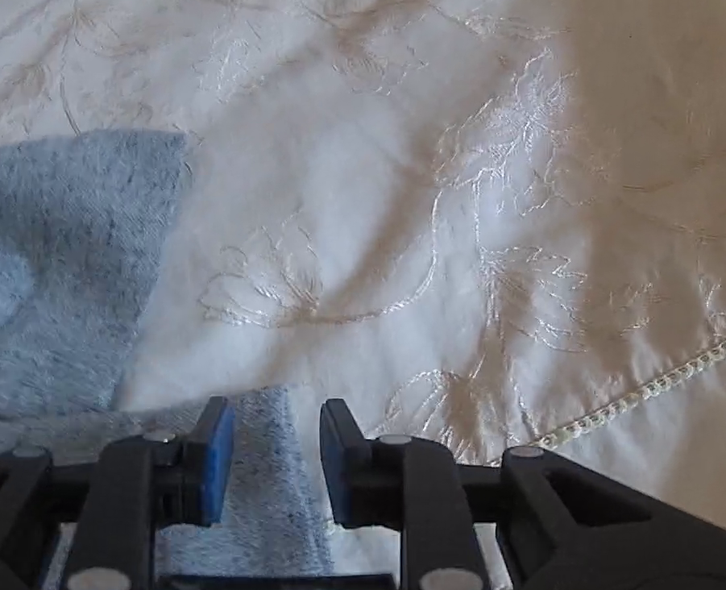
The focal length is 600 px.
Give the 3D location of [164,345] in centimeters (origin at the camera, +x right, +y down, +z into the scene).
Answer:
(-6.8, 1.8, 19.8)

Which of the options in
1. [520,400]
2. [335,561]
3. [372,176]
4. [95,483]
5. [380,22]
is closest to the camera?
[95,483]

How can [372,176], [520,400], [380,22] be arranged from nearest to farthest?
[520,400] → [372,176] → [380,22]

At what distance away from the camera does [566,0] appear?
0.257 metres

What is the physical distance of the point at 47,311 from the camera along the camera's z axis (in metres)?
0.196

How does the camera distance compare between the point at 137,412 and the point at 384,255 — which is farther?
the point at 384,255

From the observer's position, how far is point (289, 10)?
10.98 inches

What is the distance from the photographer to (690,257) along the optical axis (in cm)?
19.7

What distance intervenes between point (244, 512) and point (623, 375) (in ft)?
0.427

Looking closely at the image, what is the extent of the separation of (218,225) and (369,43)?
0.390ft

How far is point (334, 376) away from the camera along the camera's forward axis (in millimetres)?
198

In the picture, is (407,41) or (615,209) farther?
(407,41)

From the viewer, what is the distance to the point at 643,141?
224 mm

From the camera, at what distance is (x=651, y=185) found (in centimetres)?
21.6

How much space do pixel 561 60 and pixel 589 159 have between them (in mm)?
54

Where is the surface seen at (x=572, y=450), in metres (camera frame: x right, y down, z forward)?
(0.070, 0.051, 0.185)

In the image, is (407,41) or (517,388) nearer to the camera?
(517,388)

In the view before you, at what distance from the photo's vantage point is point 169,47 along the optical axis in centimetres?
26.4

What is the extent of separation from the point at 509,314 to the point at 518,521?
130 mm

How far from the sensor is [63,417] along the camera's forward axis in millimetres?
175

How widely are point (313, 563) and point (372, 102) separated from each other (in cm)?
18.5

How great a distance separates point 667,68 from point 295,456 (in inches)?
8.65

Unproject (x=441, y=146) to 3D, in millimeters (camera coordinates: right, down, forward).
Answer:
(33, -60, 239)
